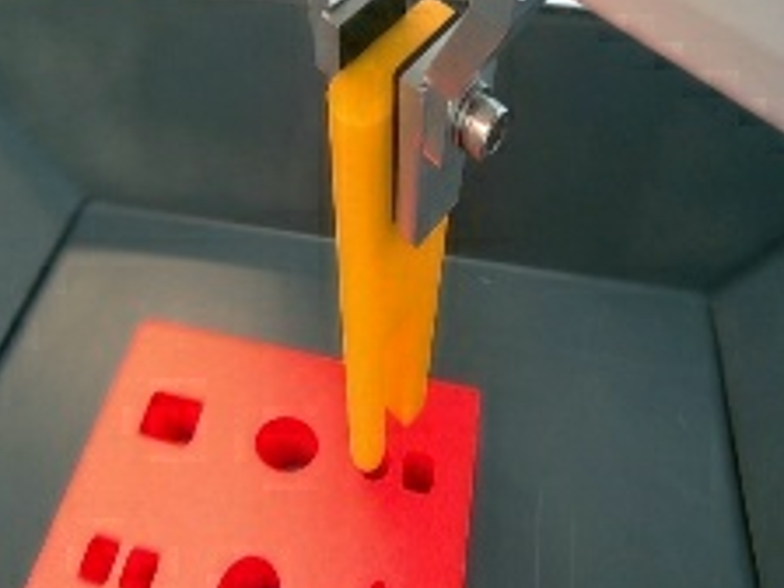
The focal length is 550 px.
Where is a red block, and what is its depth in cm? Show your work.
Position in the image: (215, 484)
Edge pixels: (51, 531), (462, 566)
Size in the image = sqrt((462 - 51)**2 + (566 - 531)**2) = 412 px
Real size ~ 22.8 cm
Depth = focal length * real size / size in the image = 550 * 22.8 / 412 = 30.4 cm
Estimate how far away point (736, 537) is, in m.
0.328
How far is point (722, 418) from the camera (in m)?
0.365
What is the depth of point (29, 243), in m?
0.456
